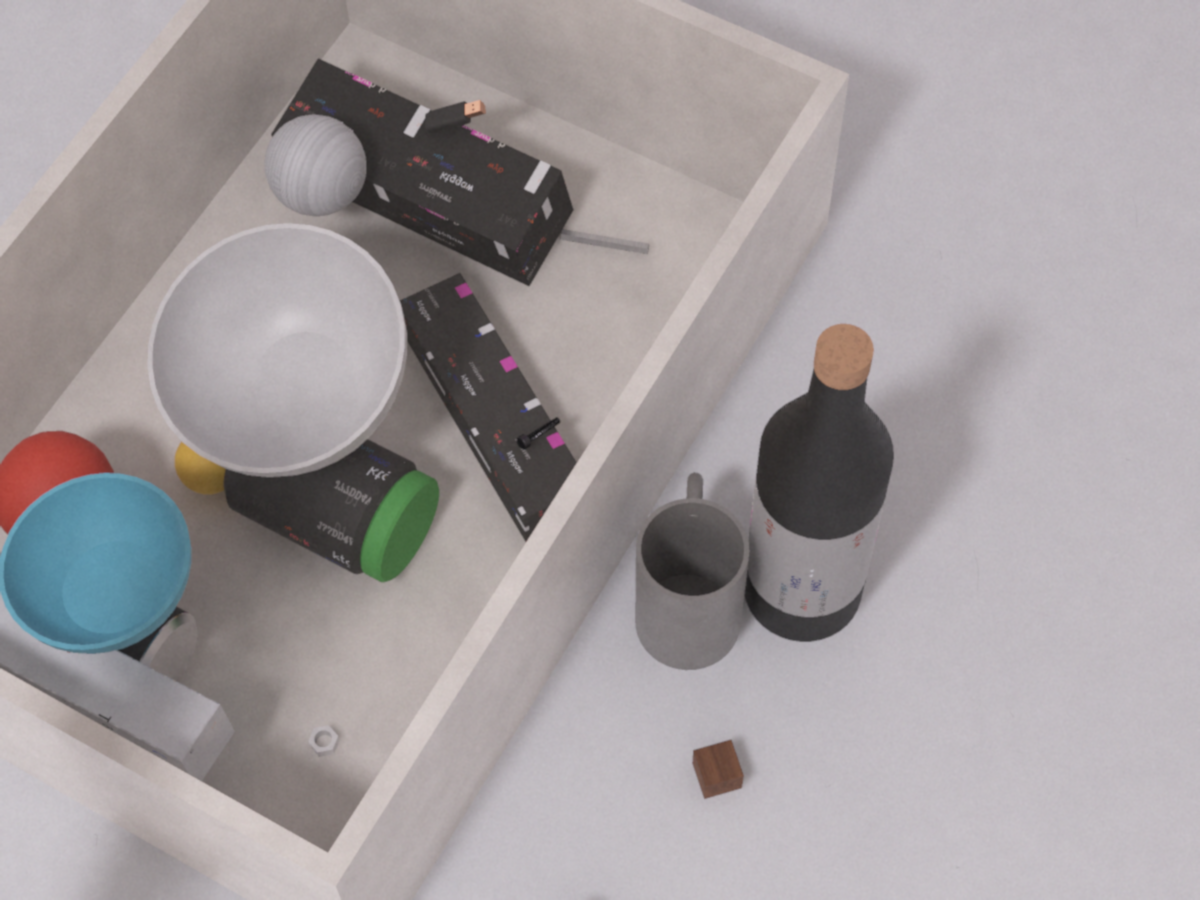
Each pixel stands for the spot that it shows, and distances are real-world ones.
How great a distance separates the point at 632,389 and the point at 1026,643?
12.37 inches

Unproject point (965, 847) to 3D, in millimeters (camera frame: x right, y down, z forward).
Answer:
(220, 240, 1312)

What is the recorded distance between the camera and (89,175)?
1.37m

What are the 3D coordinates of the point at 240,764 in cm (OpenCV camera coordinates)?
(-22.1, 19.3, 133.8)

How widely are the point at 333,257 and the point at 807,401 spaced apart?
336 millimetres

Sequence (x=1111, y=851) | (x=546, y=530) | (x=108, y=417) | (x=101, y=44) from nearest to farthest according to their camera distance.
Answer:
(x=546, y=530) → (x=1111, y=851) → (x=108, y=417) → (x=101, y=44)

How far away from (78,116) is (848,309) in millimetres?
572

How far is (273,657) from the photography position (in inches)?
53.98

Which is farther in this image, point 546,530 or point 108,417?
point 108,417

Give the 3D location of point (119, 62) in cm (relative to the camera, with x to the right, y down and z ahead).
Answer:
(-35.2, -28.4, 159.5)

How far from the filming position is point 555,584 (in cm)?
127.2

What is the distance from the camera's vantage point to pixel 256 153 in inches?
61.11

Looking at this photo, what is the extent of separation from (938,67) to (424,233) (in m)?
0.40

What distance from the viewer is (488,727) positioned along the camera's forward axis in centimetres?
128.0

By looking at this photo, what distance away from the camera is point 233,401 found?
1.36m

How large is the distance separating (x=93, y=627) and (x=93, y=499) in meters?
0.08

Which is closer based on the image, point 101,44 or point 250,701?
point 250,701

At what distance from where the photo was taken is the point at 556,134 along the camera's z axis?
5.109ft

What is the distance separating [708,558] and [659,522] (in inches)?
2.68

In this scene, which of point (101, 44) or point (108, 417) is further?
point (101, 44)

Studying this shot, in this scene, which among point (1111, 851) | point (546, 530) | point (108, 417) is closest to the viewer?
point (546, 530)

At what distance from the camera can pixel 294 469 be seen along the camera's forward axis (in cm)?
127.8

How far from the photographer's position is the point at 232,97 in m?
1.49
